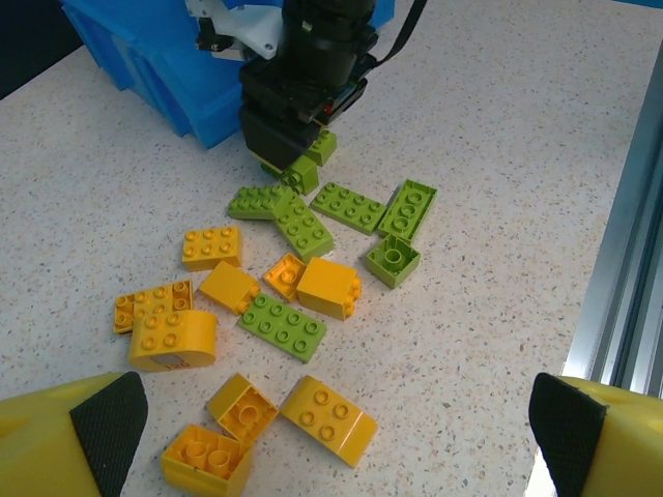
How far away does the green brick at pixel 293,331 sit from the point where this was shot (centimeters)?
The camera is 31.0 centimeters from the green brick at pixel 293,331.

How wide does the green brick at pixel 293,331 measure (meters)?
That'd be about 0.031 meters.

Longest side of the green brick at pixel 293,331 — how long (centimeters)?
Roughly 6.3 centimeters at its longest.

